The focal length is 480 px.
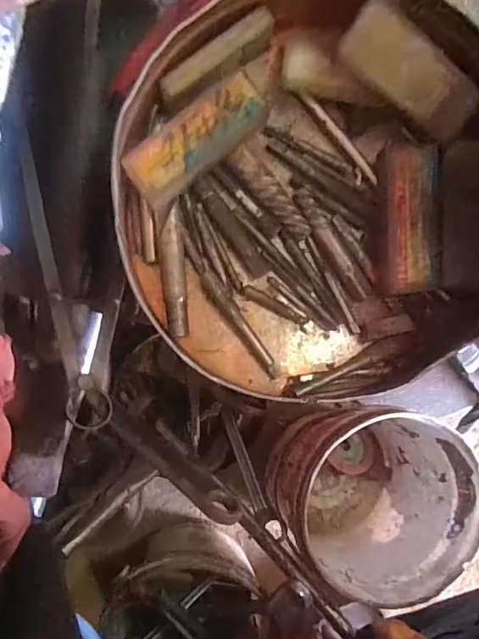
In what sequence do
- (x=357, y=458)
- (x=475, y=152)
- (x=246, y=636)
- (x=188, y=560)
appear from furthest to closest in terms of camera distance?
(x=357, y=458), (x=246, y=636), (x=188, y=560), (x=475, y=152)

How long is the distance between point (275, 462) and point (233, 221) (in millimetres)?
348

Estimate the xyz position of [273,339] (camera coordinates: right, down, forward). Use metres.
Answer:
(0.019, 0.014, 0.281)

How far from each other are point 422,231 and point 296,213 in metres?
0.067

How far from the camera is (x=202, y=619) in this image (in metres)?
0.542

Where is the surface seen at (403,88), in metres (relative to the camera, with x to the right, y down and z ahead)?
(0.078, -0.108, 0.266)

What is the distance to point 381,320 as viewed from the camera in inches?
11.24

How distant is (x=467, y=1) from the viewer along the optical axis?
37.0 centimetres

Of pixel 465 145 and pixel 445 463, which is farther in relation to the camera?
pixel 445 463

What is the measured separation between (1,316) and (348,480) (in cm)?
50.5

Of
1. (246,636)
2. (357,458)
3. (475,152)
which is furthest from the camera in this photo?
(357,458)

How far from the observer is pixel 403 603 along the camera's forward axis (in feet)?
1.508

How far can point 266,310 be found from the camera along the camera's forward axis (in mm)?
281

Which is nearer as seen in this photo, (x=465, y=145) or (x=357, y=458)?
(x=465, y=145)

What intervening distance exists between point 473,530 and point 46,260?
19.20 inches

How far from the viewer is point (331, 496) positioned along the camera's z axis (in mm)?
631

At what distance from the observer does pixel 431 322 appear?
288mm

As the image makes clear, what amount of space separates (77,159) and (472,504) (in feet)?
1.611

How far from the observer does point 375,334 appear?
0.285 metres

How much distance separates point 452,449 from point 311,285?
33.8cm

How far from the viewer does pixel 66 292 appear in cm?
29.6

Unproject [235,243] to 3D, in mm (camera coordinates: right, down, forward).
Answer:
(-3, -40, 281)

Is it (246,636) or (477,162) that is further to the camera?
(246,636)
